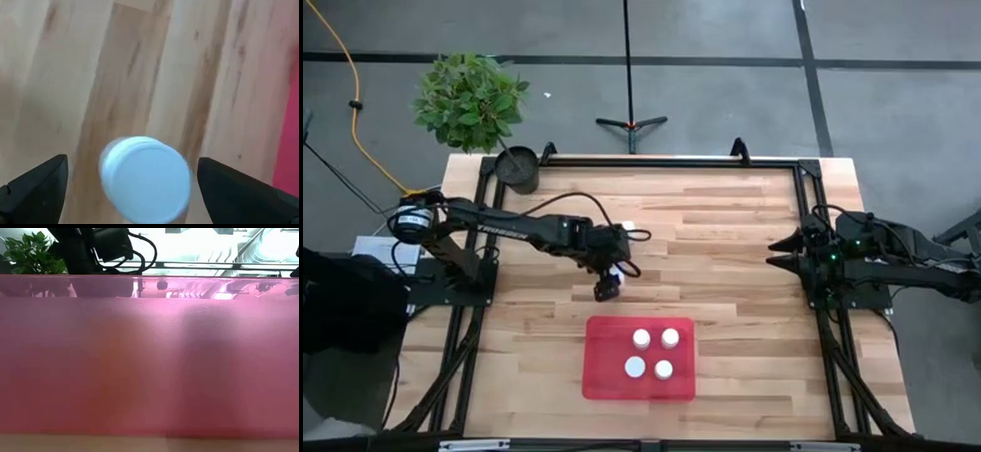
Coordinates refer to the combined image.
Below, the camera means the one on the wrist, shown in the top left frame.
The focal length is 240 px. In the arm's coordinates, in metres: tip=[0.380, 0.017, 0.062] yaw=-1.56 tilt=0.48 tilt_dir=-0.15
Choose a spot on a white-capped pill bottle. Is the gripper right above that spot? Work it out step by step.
White-capped pill bottle: pixel (145, 180)
Spot straight below the gripper: (137, 169)
Gap right in the image ~ 0.001 m
Gap up in the image ~ -0.004 m
Image right, in the arm's axes = (cos(yaw), sin(yaw)) = (cos(-1.56), sin(-1.56)) = (0.011, -1.000)
Image up, in the arm's axes = (-sin(yaw), cos(yaw)) = (1.000, 0.011)
Move = gap right * image right + gap up * image up = 0.001 * (0.011, -1.000) + (-0.004) * (1.000, 0.011) = (-0.004, -0.001) m
Goal = tip + move = (0.380, 0.017) + (-0.004, -0.001) = (0.376, 0.016) m
Length of the move = sqrt((-0.004)**2 + (-0.001)**2) = 0.004 m
Lined up (within 0.02 m)? 0.004 < 0.02, so yes
